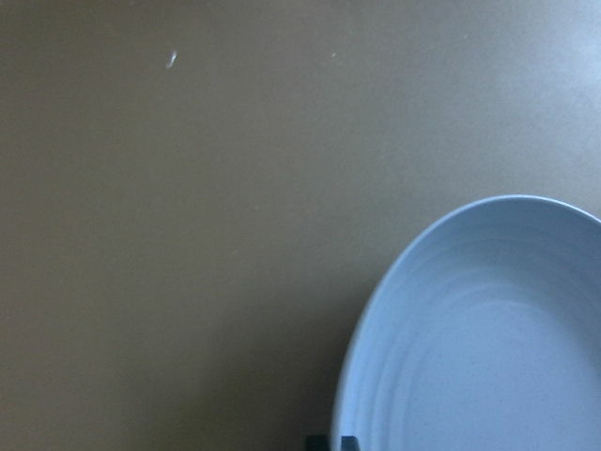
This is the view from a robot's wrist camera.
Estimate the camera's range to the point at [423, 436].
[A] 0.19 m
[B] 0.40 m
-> [A] 0.19 m
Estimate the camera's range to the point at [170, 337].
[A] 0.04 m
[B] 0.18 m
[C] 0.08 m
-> [B] 0.18 m
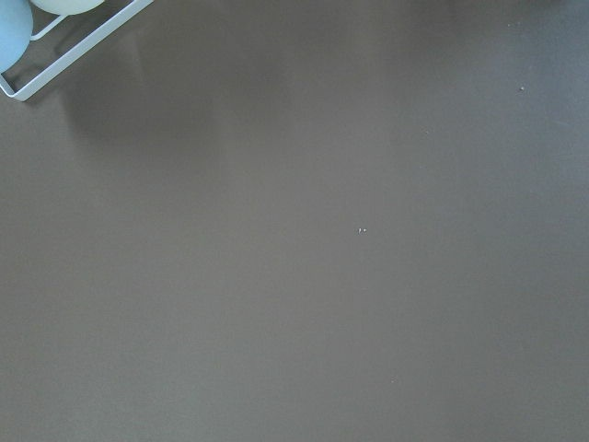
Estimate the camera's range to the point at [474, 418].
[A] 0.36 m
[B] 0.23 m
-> [A] 0.36 m
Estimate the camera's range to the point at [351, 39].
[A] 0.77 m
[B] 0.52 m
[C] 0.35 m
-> [C] 0.35 m
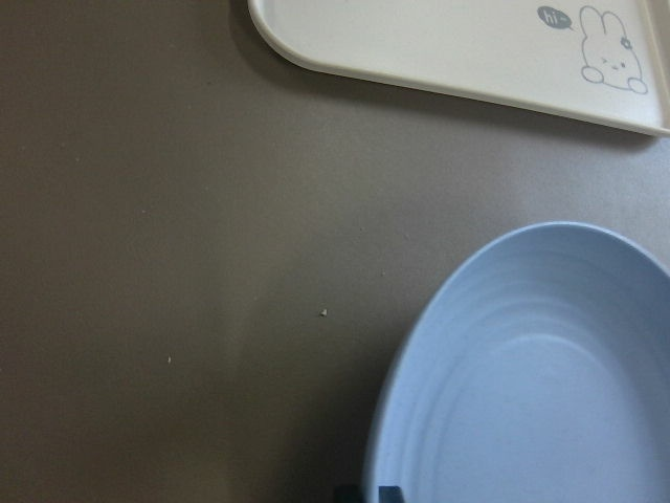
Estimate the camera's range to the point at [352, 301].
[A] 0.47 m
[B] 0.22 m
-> [B] 0.22 m
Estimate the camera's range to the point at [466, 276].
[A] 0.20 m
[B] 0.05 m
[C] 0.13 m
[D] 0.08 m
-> [A] 0.20 m
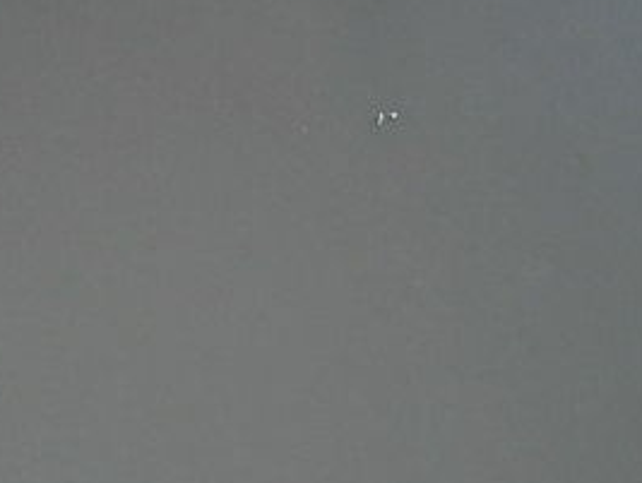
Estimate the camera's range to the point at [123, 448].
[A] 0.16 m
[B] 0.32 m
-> [B] 0.32 m
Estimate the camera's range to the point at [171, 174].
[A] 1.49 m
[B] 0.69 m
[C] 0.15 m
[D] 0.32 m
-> [D] 0.32 m
